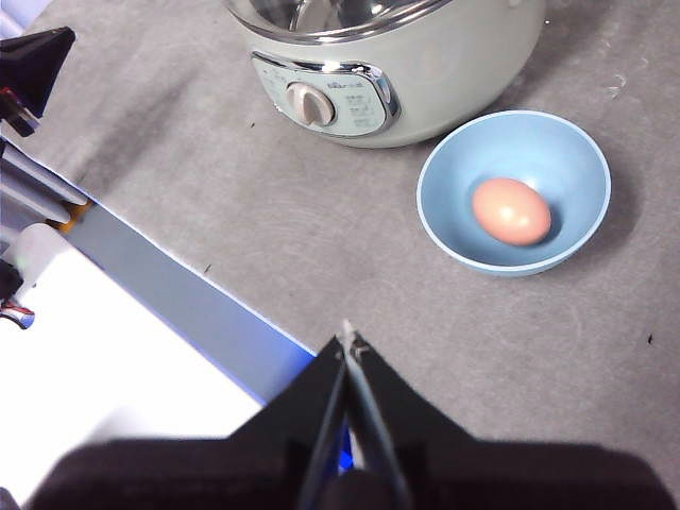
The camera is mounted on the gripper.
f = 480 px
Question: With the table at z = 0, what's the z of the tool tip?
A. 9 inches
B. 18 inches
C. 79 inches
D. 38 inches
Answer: A

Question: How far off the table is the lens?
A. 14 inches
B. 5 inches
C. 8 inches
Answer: A

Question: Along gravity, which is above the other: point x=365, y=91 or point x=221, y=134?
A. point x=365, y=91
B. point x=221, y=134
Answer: A

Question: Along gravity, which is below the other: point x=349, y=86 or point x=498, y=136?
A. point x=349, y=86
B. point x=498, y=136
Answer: B

